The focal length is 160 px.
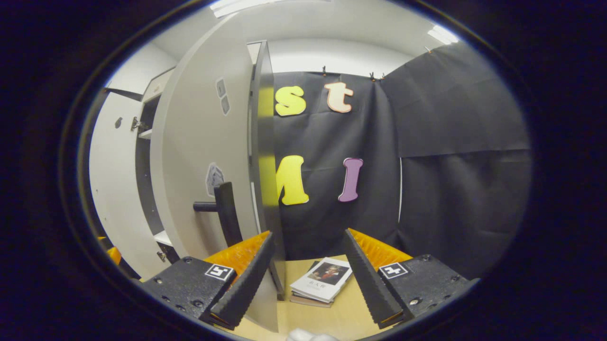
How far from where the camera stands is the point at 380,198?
861 millimetres

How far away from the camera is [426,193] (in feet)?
2.09

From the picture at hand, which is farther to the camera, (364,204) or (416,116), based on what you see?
(364,204)

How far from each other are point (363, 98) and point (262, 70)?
75.2 centimetres

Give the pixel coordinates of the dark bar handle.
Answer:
[226, 213]

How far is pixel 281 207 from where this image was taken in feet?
2.87

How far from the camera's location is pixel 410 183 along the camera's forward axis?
750mm

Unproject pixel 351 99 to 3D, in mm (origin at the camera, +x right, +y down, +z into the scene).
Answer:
(298, -540, 827)

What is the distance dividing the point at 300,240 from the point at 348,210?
369 mm

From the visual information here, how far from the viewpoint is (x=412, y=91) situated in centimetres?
56.1

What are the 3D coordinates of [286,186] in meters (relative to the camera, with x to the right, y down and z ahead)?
(-0.104, 0.082, 0.861)

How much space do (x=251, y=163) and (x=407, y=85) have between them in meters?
0.94

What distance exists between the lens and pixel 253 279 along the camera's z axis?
7.5 centimetres

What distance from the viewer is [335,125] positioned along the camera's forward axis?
0.84 meters

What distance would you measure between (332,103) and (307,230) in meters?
0.91

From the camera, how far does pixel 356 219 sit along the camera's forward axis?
2.899 ft
